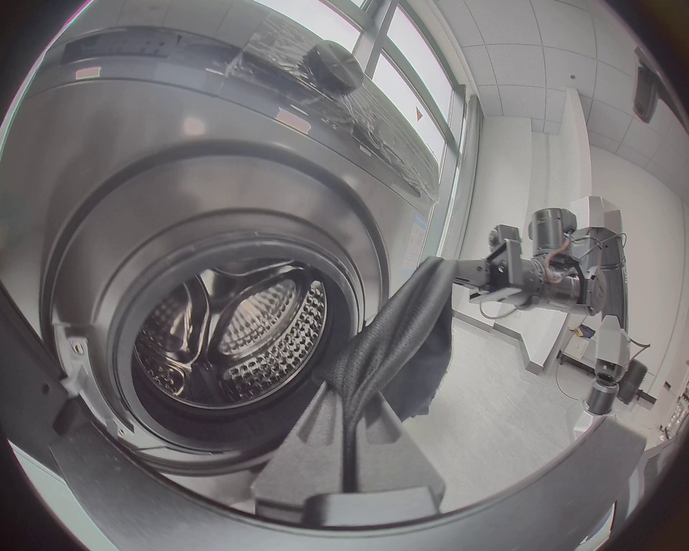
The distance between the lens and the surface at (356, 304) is 0.279 meters.
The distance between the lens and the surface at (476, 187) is 1.805 meters.
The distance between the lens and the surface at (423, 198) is 0.307 meters.
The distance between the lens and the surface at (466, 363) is 1.157 meters.
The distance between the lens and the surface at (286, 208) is 0.163 meters.
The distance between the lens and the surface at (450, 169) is 1.722 meters.
